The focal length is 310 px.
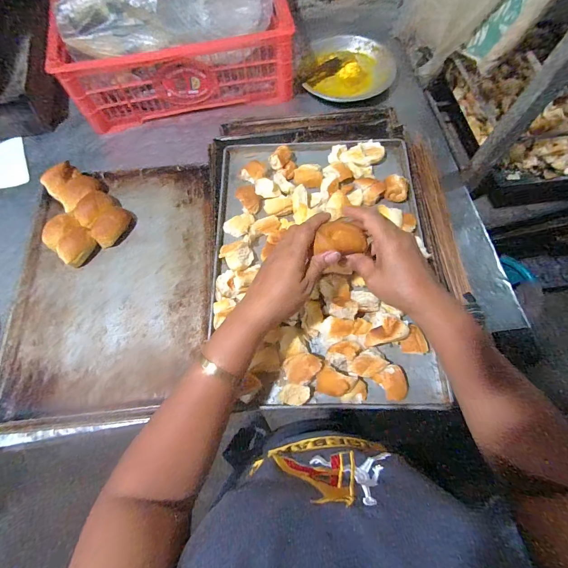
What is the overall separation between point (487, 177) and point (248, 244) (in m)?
0.508

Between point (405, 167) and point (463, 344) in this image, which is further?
point (405, 167)

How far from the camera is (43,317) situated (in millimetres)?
531

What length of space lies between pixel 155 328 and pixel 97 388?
0.120m

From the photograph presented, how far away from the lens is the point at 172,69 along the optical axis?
1.982ft

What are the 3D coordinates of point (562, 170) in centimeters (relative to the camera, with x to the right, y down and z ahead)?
(56.2, -22.9, 63.4)

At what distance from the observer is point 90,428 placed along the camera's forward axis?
47.3 cm

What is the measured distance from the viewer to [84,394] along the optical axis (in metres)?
0.481

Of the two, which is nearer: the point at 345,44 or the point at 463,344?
the point at 463,344

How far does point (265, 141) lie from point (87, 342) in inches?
18.41

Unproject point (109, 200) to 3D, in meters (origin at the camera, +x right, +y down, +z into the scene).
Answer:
(-0.326, -0.157, 0.587)

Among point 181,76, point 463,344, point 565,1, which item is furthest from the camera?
point 181,76

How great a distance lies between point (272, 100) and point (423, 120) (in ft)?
1.151

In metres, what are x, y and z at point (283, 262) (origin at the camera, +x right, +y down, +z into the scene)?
(-0.001, -0.024, 0.346)

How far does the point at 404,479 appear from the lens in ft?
0.929

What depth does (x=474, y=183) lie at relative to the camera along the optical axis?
643mm

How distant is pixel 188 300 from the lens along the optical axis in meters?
0.539

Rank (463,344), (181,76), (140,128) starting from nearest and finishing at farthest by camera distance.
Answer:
(463,344), (181,76), (140,128)

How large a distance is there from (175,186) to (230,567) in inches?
23.45

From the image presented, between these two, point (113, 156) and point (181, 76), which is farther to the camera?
point (113, 156)

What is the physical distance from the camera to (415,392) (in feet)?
1.340

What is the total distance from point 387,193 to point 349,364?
0.914 feet

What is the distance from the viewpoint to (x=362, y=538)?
22.1 centimetres
